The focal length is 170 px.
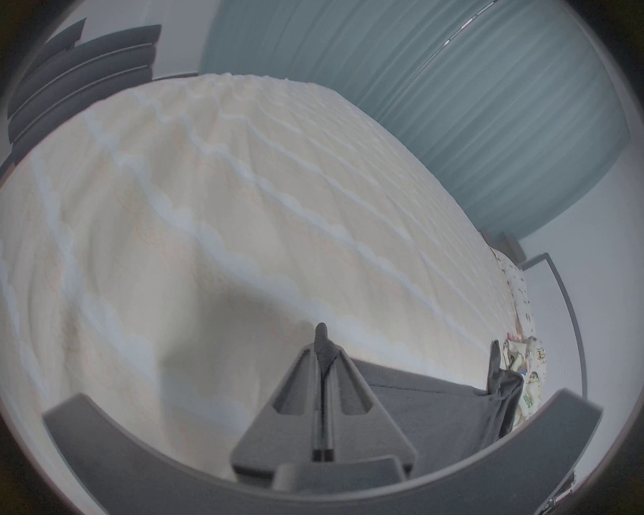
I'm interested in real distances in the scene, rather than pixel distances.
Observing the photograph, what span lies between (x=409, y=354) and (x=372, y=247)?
4.39 inches

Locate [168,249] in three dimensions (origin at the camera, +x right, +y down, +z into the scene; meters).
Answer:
(-0.090, -0.005, 0.083)

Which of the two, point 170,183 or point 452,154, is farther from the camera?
point 452,154

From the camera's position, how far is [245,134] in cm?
16.7

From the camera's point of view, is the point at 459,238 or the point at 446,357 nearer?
the point at 446,357

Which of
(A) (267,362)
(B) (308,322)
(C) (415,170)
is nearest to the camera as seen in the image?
(A) (267,362)

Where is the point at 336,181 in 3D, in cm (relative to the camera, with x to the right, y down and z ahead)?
(2.0, -9.6, 20.9)

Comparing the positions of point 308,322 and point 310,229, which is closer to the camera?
point 308,322

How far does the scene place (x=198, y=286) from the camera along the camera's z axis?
0.085 meters

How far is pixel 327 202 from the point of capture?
177 millimetres

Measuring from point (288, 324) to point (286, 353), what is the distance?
0.056 feet

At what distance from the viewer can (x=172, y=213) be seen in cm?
9.3

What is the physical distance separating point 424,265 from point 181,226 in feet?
0.892

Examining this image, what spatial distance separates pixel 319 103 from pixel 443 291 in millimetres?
562

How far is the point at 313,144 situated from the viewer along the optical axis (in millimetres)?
234

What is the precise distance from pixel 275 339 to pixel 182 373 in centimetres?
5.3

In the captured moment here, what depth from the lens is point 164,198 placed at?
0.093m

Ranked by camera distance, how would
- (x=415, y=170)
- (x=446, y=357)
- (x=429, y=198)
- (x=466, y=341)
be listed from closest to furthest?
(x=446, y=357), (x=466, y=341), (x=429, y=198), (x=415, y=170)

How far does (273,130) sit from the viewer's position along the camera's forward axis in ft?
0.666

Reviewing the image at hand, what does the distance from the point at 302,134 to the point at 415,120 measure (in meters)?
1.154

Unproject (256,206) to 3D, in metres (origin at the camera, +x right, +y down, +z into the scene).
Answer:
(-0.051, -0.041, 0.131)

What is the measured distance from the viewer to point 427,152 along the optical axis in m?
0.991

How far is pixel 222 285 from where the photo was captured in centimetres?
9.2
